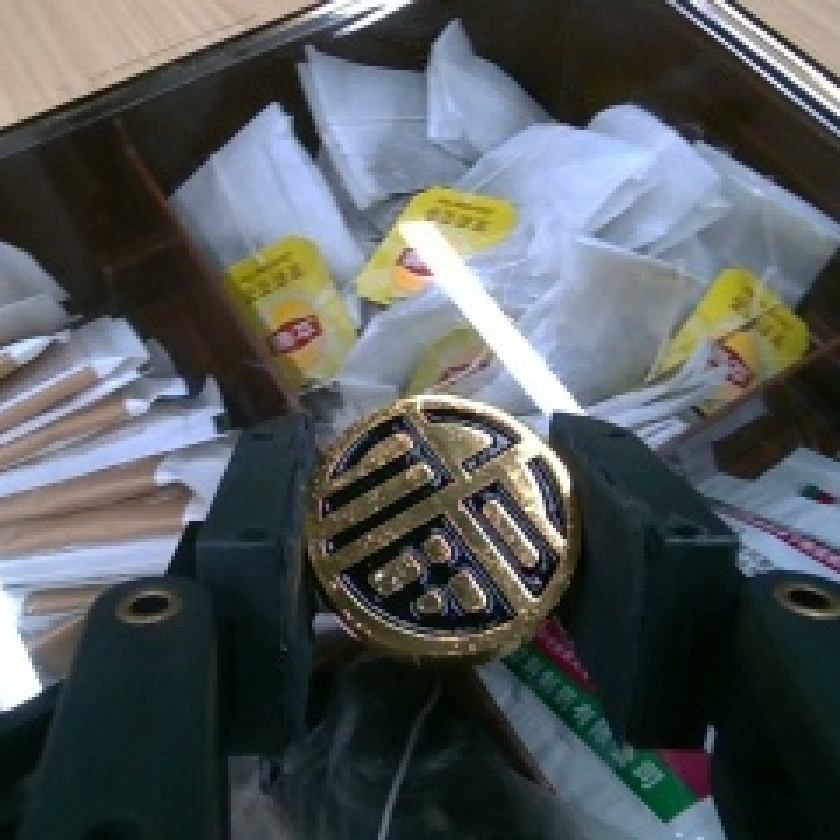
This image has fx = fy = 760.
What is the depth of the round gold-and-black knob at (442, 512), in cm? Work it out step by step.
Actual span ~ 2.9 cm
Opposite edges: (442, 397), (442, 656)
Span in the image = 656 - 397 = 259 px
Distance from the camera = focal length * actual span / span in the image = 760 * 2.9 / 259 = 8.5 cm
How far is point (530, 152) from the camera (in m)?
0.17
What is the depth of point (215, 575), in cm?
7.0
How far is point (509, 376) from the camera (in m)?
0.15
